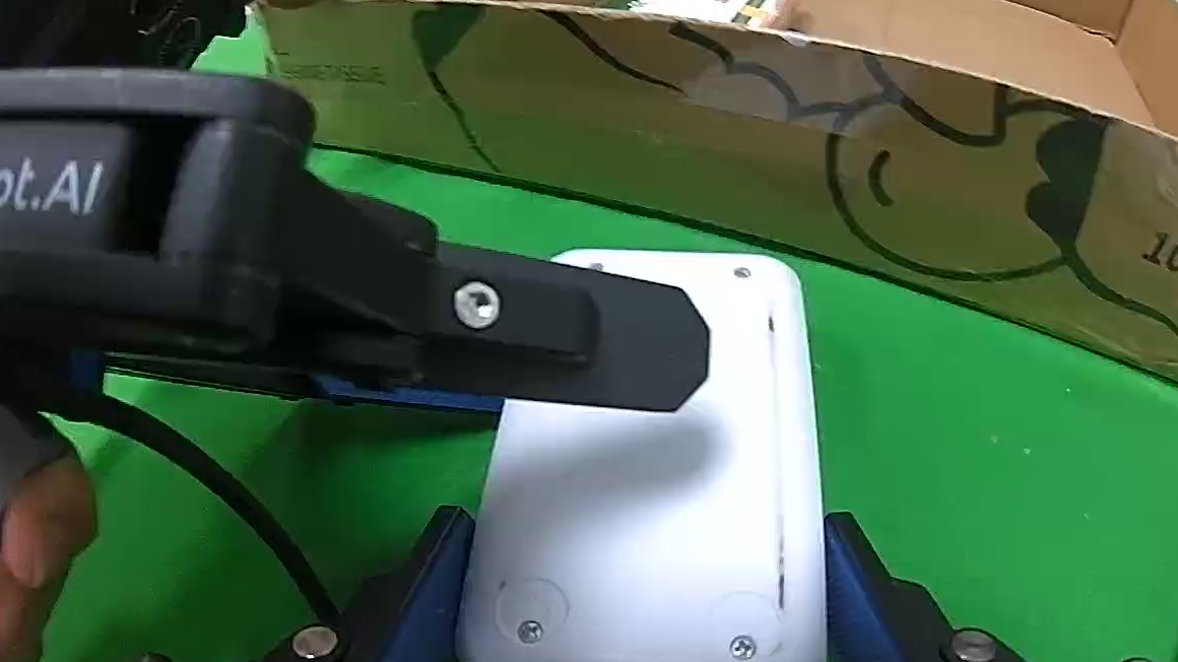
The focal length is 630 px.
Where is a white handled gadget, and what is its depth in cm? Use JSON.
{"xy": [646, 569], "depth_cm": 10.8}
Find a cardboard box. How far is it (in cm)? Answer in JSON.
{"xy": [984, 110], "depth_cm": 11.8}
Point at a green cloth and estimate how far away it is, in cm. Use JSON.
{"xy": [1019, 472], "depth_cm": 13.0}
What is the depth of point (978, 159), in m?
0.128
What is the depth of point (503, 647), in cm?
10.2
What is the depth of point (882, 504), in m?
0.129
